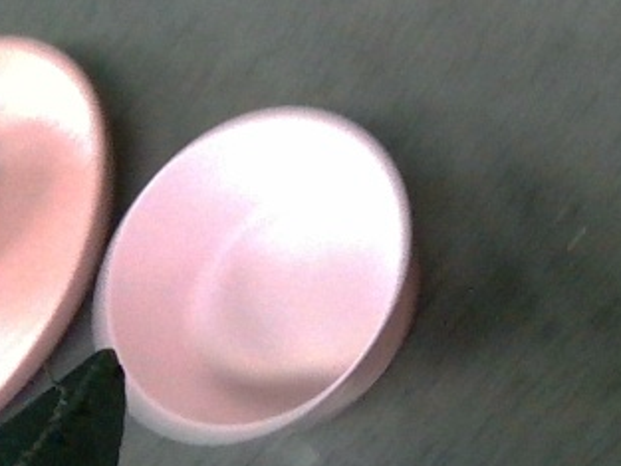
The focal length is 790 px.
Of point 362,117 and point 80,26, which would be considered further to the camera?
point 80,26

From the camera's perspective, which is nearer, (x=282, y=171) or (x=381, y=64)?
(x=282, y=171)

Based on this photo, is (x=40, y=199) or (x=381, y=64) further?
(x=40, y=199)

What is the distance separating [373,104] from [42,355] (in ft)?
0.59

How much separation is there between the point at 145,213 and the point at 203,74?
0.11 metres

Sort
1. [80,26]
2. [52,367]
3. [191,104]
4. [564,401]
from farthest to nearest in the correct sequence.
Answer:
[80,26], [191,104], [52,367], [564,401]

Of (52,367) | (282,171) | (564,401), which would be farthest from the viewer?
(52,367)

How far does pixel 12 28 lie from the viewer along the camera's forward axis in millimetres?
502

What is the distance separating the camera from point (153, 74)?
428mm

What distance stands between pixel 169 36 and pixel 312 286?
0.621 feet

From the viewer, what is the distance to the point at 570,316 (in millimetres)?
275

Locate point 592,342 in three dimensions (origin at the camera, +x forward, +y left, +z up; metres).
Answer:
(0.268, -0.098, -0.038)

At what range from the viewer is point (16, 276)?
396mm

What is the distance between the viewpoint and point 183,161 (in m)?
0.33

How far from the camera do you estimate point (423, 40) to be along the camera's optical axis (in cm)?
36.1

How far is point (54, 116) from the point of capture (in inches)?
16.93

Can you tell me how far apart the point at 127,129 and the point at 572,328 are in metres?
0.25

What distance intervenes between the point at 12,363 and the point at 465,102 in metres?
0.22

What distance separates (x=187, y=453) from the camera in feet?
1.04

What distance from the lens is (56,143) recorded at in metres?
0.42

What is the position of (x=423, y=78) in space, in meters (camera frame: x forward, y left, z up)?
(0.351, -0.051, 0.070)

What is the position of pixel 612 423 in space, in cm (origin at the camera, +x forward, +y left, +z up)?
(25.4, -9.9, -6.3)

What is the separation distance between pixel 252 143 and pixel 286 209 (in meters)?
0.03
